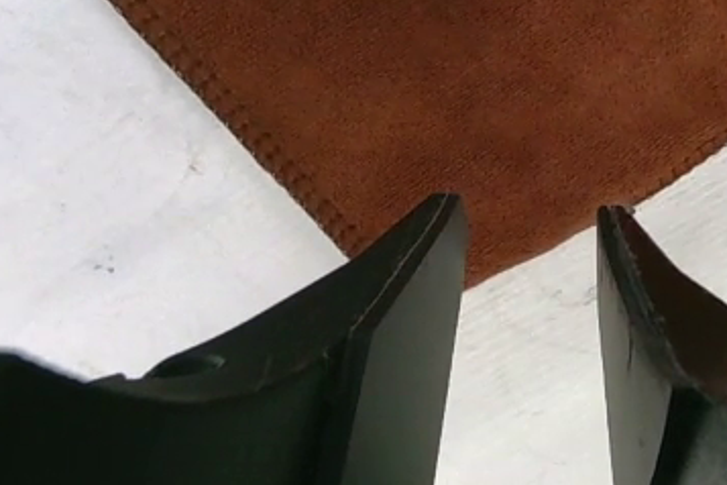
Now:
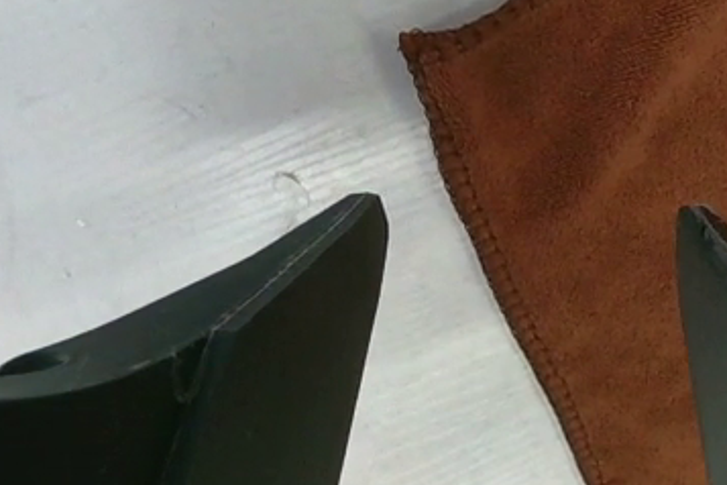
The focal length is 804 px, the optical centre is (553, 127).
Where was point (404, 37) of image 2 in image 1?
out of view
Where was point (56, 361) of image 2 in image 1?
on the gripper
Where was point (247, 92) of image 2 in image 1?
out of view
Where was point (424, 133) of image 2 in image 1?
out of view
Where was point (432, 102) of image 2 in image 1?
out of view
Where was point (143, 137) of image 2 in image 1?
out of view
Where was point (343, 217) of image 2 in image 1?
on the gripper
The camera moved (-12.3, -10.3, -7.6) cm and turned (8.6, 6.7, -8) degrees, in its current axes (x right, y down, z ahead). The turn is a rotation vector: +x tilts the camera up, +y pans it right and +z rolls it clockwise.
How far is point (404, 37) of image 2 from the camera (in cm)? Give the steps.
Same point in image 1: out of view, so can't triangulate
Depth ≈ 17.4 cm
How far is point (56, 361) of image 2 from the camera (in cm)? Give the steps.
Same point in image 1: it moves with the camera, so can't triangulate
Depth ≈ 7.4 cm
